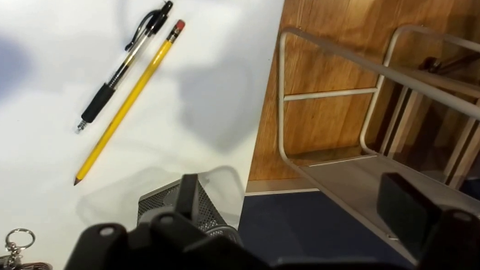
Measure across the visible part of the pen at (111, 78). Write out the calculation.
Real size ~ 14.0 cm
Opposite edges: (76, 128), (168, 0)
Apparent size = sqrt((168 - 76)**2 + (128 - 0)**2) = 158 px
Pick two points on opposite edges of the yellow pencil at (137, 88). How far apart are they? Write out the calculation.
Real size ~ 19.1 cm
Opposite edges: (74, 185), (182, 21)
Apparent size = sqrt((182 - 74)**2 + (185 - 21)**2) = 196 px
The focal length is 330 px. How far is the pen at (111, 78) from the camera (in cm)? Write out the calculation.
Distance from the camera = focal length * real size / apparent size = 330 * 14.0 / 158 = 29.2 cm
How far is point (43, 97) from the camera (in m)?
0.29
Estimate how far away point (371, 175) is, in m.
1.20
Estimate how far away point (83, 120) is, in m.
0.31
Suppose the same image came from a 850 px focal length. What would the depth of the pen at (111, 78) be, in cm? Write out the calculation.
Distance from the camera = focal length * real size / apparent size = 850 * 14.0 / 158 = 75.3 cm
